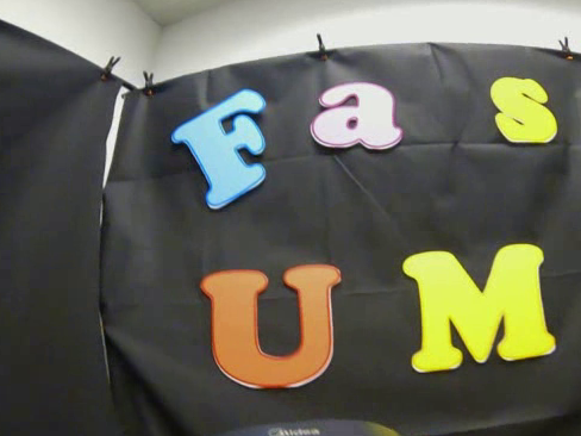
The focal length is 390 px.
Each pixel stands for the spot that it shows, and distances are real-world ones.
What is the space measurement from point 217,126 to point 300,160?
10.31 inches

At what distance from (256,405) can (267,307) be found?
0.23 metres

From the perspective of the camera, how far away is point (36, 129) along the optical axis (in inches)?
29.09

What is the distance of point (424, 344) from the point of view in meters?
0.68

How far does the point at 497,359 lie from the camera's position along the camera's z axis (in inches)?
25.34

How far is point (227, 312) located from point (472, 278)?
525 mm

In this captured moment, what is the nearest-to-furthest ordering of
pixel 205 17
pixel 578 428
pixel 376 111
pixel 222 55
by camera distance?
pixel 578 428, pixel 376 111, pixel 222 55, pixel 205 17

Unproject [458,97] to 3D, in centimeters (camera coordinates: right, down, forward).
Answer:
(42.5, -38.1, 89.1)

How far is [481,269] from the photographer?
2.369 feet

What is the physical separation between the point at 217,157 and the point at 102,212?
341mm

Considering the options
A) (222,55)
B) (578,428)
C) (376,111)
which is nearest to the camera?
(578,428)

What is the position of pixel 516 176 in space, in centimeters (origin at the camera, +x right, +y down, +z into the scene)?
(51.9, -13.1, 77.7)

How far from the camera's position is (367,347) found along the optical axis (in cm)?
69.9

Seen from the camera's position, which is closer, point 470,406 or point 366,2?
point 470,406

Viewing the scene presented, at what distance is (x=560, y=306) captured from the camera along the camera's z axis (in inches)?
25.70

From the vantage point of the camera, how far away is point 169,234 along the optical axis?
2.885 feet

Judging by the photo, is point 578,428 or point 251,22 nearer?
point 578,428

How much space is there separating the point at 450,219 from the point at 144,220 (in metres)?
0.72

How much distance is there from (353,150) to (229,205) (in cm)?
32.4

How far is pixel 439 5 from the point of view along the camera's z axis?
43.14 inches

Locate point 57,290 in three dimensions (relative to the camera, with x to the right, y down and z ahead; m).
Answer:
(-0.520, 0.152, 0.715)

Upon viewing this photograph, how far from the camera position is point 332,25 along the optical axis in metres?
1.11

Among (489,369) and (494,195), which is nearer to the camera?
(489,369)
